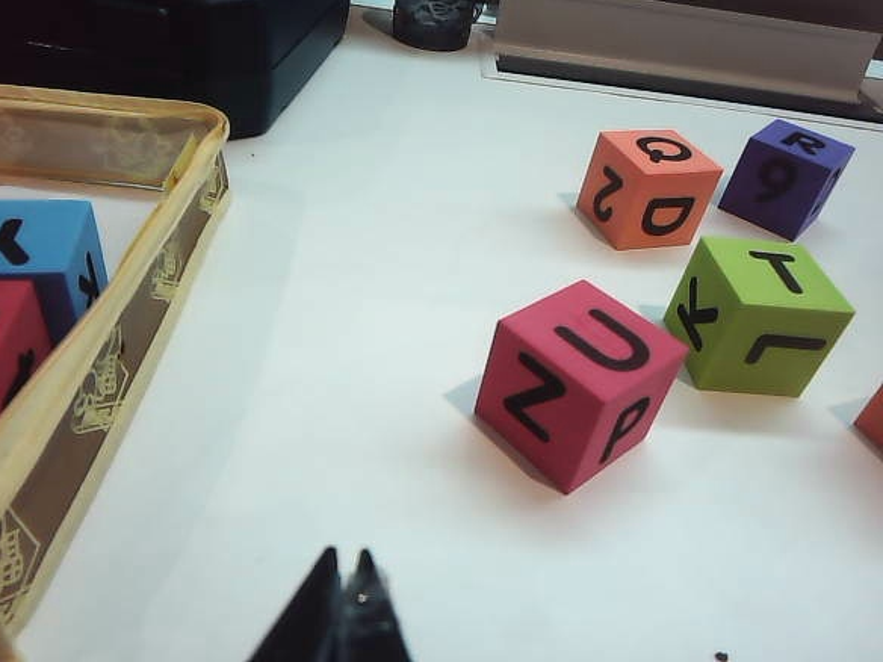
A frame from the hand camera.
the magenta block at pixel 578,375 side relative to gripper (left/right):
Right
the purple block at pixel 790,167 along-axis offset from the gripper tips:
34 centimetres
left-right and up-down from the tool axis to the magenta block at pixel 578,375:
6 centimetres right, then 6 centimetres down
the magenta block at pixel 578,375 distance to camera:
23 centimetres
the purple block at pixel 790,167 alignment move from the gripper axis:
23 centimetres right, then 5 centimetres down
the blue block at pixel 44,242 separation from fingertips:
21 centimetres
